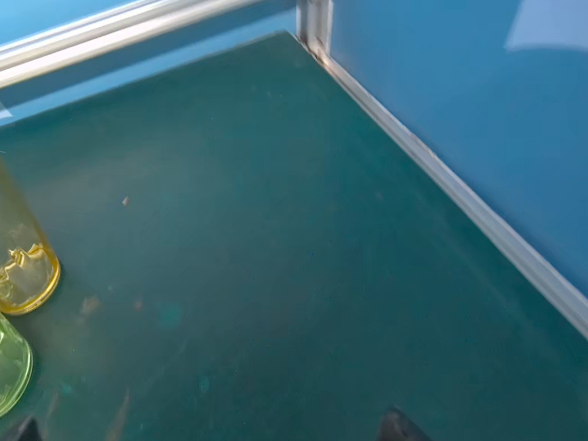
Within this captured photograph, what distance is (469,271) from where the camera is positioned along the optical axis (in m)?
0.305

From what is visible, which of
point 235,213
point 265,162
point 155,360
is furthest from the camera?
point 265,162

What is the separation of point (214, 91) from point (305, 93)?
10.4cm

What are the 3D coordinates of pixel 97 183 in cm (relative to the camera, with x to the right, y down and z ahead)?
(-19.9, -3.6, 35.3)

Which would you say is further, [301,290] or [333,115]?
[333,115]

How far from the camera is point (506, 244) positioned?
0.317m

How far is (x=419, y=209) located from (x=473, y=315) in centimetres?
8.6

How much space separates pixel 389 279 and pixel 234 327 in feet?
0.378

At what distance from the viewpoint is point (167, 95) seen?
441mm

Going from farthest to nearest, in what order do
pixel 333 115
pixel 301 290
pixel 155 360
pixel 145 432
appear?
1. pixel 333 115
2. pixel 301 290
3. pixel 155 360
4. pixel 145 432

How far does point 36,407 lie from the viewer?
229 mm

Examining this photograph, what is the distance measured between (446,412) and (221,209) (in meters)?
0.204

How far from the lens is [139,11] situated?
0.388 metres

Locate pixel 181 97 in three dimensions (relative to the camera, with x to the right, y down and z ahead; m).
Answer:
(-0.135, -0.137, 0.435)

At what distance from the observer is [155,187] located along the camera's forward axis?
1.147ft

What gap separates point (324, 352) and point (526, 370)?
4.43 inches

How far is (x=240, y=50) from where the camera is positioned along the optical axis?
1.613ft

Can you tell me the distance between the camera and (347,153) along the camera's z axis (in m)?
0.375

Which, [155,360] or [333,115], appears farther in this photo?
[333,115]

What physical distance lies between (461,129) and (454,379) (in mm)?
206

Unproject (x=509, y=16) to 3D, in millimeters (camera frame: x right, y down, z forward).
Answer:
(142, -132, 307)

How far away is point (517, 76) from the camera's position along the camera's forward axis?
316mm

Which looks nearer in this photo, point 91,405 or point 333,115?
point 91,405
